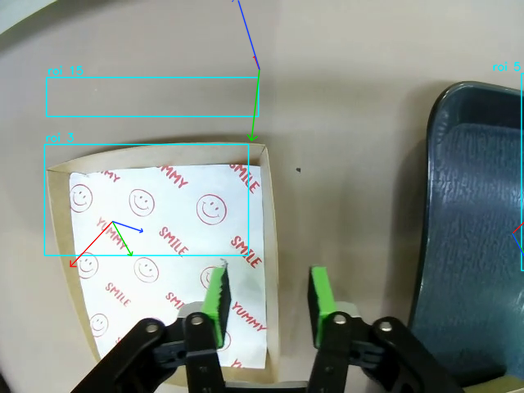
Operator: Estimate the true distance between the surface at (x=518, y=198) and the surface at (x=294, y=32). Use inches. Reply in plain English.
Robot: The direct distance between the surface at (x=518, y=198) and the surface at (x=294, y=32) works out to 6.7 inches.
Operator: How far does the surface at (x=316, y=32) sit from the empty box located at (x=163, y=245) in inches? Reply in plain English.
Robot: The Euclidean distance from the empty box located at (x=163, y=245) to the surface at (x=316, y=32) measures 6.0 inches.
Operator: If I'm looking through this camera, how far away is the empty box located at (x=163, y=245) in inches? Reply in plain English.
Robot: From where the picture was taken, the empty box located at (x=163, y=245) is about 6.8 inches away.
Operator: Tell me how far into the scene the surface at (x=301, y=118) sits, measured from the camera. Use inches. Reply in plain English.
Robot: The surface at (x=301, y=118) sits 6.0 inches from the camera.
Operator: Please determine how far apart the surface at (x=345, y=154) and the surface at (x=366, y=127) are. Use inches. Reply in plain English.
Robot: Between the surface at (x=345, y=154) and the surface at (x=366, y=127), the distance is 0.7 inches.
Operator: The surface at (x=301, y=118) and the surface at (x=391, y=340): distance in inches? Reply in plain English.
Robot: The actual distance between the surface at (x=301, y=118) and the surface at (x=391, y=340) is close to 4.5 inches.
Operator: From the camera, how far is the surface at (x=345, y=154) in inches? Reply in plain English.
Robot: In camera coordinates, the surface at (x=345, y=154) has a depth of 6.0 inches.
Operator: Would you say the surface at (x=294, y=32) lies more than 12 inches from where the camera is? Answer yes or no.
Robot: No.
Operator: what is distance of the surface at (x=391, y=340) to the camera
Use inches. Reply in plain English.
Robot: The distance from the camera to the surface at (x=391, y=340) is 3.3 inches.
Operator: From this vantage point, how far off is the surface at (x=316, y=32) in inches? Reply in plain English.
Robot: The camera's distance to the surface at (x=316, y=32) comes out to 5.6 inches.
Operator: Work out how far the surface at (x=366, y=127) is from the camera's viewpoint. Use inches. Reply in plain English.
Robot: From where the picture was taken, the surface at (x=366, y=127) is about 5.9 inches away.
